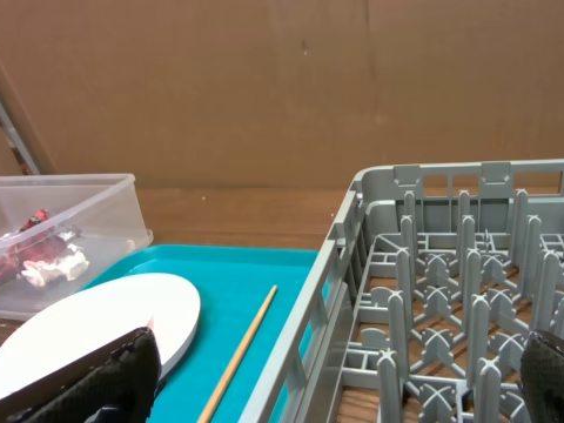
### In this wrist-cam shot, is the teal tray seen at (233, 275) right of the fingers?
no

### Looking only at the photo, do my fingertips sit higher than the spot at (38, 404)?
yes

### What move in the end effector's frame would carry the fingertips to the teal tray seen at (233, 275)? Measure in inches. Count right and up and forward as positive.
[-5.0, -7.3, 12.0]

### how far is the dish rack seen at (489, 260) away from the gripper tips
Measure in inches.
12.1

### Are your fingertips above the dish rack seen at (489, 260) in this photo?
no

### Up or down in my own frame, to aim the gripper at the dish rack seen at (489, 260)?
down

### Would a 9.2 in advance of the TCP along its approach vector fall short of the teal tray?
yes

